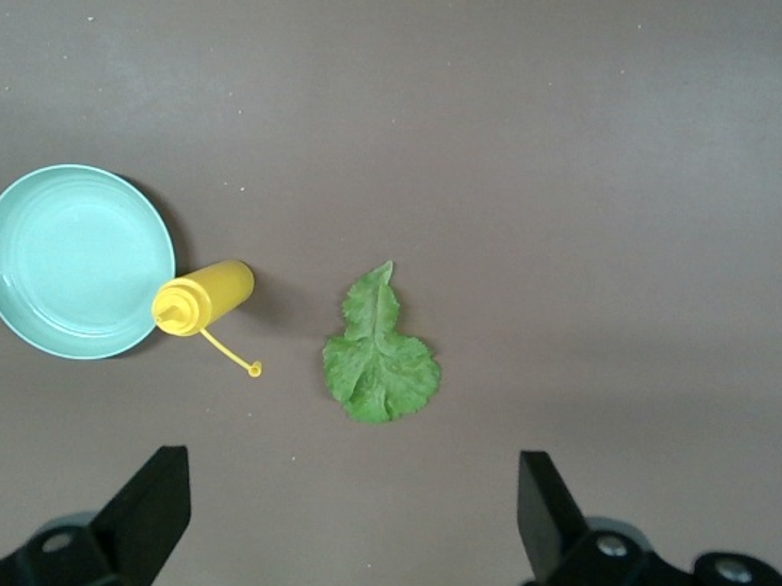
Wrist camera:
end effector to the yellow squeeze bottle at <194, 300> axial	279 mm.
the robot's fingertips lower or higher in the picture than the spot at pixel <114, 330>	Lower.
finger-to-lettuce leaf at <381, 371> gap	430 mm.
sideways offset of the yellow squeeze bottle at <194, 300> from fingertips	Left 145 mm.
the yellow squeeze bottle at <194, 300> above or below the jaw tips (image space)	Above.
